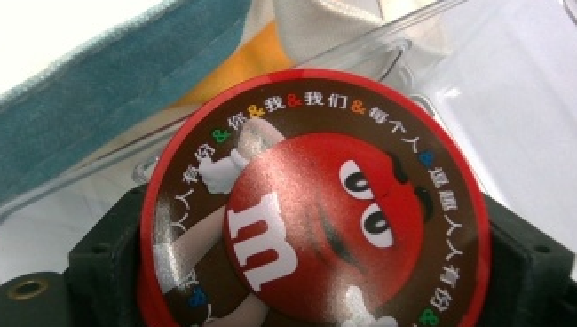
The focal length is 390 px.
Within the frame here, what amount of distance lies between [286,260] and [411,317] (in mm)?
24

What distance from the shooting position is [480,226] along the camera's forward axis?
7.2cm

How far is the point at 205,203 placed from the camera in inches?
2.71

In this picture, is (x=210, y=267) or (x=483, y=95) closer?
(x=210, y=267)

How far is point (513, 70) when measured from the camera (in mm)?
187

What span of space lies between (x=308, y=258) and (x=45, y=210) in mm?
135

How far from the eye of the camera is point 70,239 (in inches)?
5.98

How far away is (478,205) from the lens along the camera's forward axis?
0.237ft

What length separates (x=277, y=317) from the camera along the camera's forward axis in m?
0.066

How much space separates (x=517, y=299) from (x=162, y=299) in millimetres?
62

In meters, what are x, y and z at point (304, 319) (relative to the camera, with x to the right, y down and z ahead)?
(0.003, 0.027, 0.066)

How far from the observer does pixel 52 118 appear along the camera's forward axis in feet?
0.250

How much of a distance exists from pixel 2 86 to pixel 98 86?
0.044 m

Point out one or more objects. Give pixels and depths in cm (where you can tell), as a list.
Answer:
- clear tray (531, 80)
- round red candy tin (315, 233): 6.9 cm

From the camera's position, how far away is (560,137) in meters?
0.181

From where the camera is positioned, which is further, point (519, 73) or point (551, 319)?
point (519, 73)

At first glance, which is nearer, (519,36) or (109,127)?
(109,127)

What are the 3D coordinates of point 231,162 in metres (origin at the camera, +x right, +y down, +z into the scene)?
(-0.011, 0.000, 0.071)
